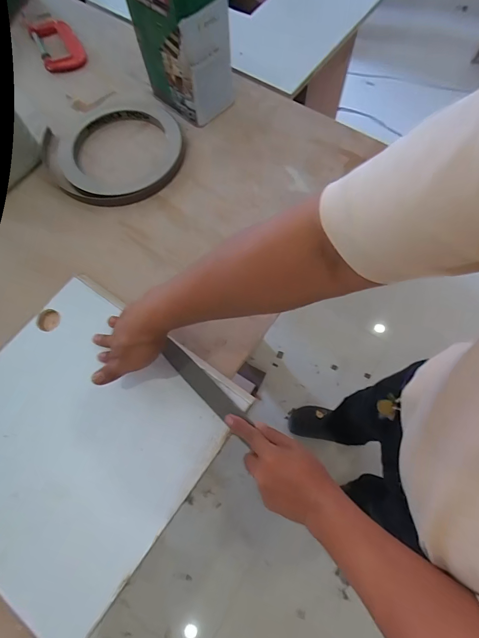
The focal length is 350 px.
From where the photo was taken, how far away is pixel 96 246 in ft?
1.954

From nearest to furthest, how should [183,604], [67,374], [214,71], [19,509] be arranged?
[19,509], [67,374], [214,71], [183,604]

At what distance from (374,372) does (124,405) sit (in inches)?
39.57

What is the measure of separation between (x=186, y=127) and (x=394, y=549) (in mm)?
748

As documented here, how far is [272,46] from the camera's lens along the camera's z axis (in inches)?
53.43

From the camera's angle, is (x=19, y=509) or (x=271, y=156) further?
(x=271, y=156)

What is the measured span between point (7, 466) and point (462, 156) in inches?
22.60

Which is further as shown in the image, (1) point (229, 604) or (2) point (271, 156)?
(1) point (229, 604)

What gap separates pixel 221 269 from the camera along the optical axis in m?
0.301

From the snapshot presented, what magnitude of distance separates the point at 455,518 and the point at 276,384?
989mm

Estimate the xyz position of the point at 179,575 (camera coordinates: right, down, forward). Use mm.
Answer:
(-183, 783, 1063)

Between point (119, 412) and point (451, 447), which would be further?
point (119, 412)

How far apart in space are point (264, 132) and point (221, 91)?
11.8 centimetres

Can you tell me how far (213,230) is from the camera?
0.594 m

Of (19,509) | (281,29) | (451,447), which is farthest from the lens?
(281,29)

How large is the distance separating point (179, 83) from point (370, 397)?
0.713 metres

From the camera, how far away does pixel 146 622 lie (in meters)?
1.026

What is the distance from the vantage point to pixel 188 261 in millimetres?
573

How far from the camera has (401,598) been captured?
11.71 inches

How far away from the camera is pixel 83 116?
28.36 inches

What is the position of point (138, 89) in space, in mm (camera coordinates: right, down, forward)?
(-218, -495, 751)

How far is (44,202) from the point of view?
0.614 m

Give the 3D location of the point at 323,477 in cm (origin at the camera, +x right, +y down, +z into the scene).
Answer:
(9.5, 18.0, 39.6)
